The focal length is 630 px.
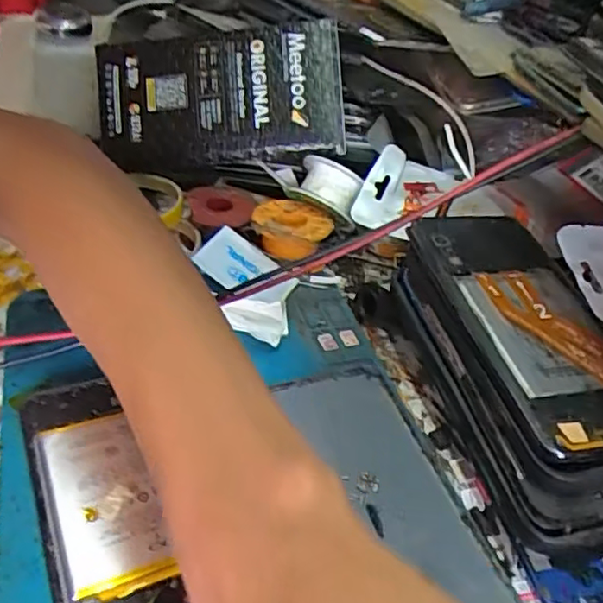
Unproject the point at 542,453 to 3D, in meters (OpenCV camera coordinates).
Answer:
(0.097, 0.061, 0.253)

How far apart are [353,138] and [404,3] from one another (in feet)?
0.399

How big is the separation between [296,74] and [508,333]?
0.828 feet

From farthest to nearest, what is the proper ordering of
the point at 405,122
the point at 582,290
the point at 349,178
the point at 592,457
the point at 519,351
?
the point at 405,122, the point at 349,178, the point at 582,290, the point at 519,351, the point at 592,457

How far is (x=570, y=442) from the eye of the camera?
0.825 ft

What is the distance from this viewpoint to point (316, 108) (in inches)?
17.59

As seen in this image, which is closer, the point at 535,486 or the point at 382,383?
the point at 535,486

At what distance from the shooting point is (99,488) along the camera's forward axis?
273mm

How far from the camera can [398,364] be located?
0.371m

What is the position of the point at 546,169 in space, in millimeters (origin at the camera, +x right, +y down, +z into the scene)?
(182, -98, 468)

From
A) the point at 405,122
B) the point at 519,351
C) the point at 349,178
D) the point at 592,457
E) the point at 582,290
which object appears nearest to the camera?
the point at 592,457

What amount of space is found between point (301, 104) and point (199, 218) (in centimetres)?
11.0

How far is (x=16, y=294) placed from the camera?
0.377 m

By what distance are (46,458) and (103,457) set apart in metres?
0.024

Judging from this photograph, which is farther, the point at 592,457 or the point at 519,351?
the point at 519,351

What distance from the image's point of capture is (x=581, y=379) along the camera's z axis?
0.279m

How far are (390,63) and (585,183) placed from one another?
0.580 feet

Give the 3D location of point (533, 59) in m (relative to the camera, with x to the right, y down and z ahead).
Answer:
(0.128, -0.134, 0.349)

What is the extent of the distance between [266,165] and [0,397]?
0.246 m

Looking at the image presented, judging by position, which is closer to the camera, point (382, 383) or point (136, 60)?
point (382, 383)

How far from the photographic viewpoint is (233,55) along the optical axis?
0.450m

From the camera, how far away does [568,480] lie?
250mm

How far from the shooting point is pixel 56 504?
0.263 m
